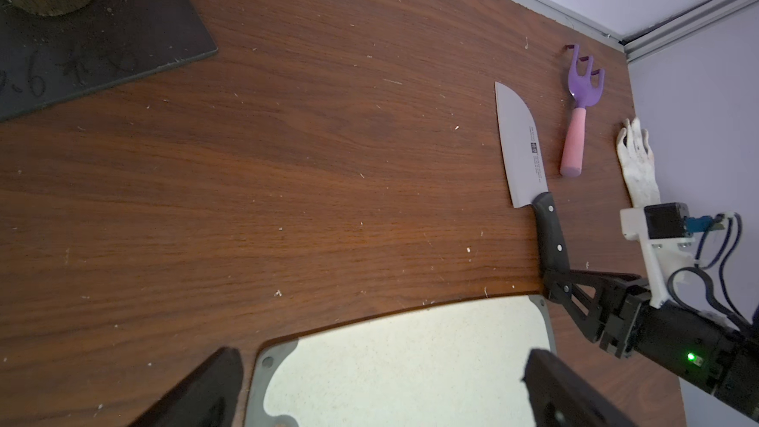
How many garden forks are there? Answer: There is one garden fork.
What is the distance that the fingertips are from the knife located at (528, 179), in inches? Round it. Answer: About 14 inches.
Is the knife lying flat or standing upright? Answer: lying flat
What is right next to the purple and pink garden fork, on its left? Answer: a knife with a black handle
